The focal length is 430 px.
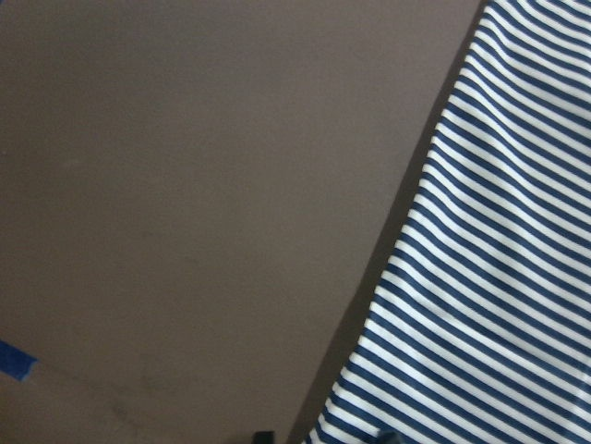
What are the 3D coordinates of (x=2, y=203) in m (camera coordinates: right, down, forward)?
(-0.121, -0.009, 0.176)

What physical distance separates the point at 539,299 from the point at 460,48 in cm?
10.9

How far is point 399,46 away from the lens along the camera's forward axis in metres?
0.18

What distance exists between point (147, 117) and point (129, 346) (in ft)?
0.31

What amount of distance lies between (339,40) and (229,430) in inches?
6.46

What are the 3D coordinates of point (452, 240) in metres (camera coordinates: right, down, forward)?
(0.063, 0.006, 0.173)

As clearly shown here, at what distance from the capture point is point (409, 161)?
0.18 m

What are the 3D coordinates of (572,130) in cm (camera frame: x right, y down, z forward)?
(11.8, -4.0, 18.2)

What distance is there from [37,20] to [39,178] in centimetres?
7.1

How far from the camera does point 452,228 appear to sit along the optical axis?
174 mm

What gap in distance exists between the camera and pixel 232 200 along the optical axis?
0.575 ft

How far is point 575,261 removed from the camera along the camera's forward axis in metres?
0.17

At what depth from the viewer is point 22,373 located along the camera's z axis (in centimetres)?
16.7

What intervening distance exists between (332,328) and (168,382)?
2.64 inches

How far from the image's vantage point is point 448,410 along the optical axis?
6.41 inches

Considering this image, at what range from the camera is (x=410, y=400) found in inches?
6.36

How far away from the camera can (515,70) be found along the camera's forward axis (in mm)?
184

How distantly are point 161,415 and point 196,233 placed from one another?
0.07m
